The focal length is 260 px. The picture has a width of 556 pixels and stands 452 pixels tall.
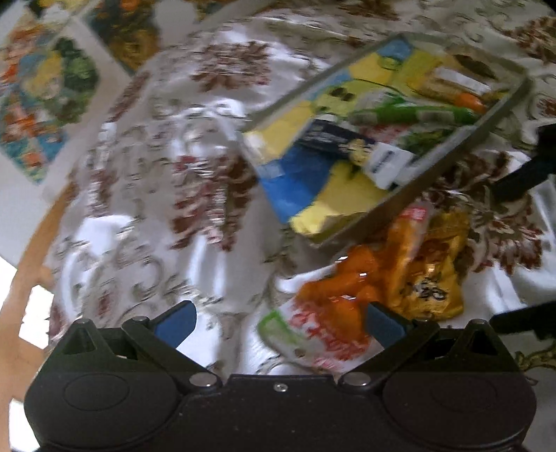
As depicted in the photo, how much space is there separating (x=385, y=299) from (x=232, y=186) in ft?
0.795

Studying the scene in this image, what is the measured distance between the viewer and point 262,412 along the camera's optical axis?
0.046 metres

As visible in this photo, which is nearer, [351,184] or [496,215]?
[496,215]

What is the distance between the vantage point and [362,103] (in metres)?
0.307

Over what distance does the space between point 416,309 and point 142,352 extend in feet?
0.532

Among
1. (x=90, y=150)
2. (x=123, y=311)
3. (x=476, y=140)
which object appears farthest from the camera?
(x=90, y=150)

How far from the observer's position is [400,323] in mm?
96

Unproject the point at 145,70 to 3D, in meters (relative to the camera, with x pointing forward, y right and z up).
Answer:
(0.547, -0.354, 0.421)

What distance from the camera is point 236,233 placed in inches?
11.68

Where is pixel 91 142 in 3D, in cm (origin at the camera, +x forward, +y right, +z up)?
(75.3, -68.6, 31.9)

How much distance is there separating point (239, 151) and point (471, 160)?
0.298 meters

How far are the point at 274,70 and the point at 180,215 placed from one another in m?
0.299

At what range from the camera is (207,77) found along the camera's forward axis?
1.409 feet

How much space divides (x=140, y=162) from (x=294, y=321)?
382 millimetres

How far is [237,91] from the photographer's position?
1.367ft

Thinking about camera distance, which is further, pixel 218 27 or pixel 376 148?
pixel 218 27

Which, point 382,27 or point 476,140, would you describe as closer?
point 476,140

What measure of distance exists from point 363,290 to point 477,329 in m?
0.100

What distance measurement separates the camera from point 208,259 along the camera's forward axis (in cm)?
26.9

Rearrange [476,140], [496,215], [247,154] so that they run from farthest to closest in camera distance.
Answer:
[247,154] > [476,140] > [496,215]

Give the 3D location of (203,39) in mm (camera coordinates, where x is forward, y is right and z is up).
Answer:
(478, -172, 434)

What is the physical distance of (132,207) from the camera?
40.0 cm

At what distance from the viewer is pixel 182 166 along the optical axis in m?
0.377
